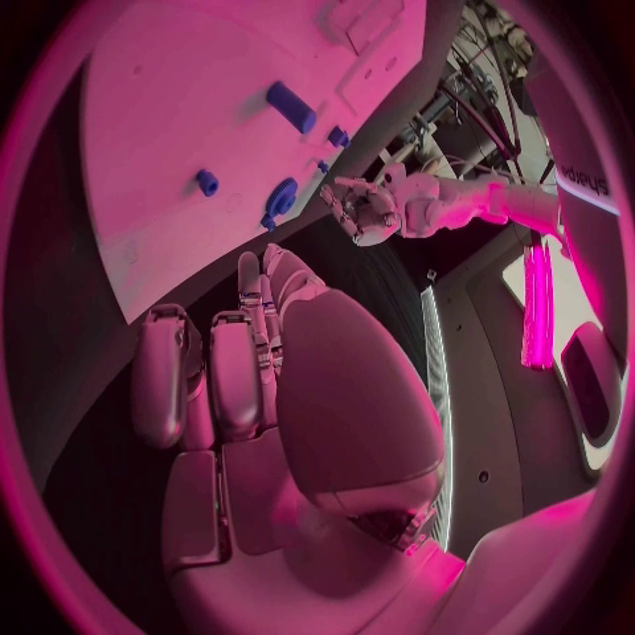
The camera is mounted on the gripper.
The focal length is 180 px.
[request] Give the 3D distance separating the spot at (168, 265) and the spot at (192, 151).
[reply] 0.105 m
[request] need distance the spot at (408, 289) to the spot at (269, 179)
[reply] 2.717 m
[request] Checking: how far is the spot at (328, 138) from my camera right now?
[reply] 0.214 m
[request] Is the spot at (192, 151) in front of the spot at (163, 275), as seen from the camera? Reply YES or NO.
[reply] YES
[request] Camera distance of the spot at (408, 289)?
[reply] 2.457 m
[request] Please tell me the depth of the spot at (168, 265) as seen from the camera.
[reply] 0.150 m
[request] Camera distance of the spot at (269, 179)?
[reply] 0.200 m
